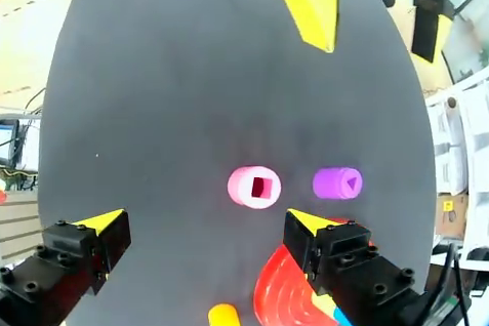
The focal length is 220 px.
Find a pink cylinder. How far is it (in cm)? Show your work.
Position in the image: (263, 185)
Edges: (254, 166), (254, 208)
Span in pixels = 208 - 166 = 42 px
True span ≈ 3.5 cm
Depth = focal length × true span / span in pixels = 220 × 3.5 / 42 = 18.3 cm
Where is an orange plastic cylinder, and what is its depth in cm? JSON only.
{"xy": [222, 316], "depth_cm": 17.1}
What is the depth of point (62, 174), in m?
0.206
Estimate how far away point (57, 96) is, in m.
0.223
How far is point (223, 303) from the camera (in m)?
0.192
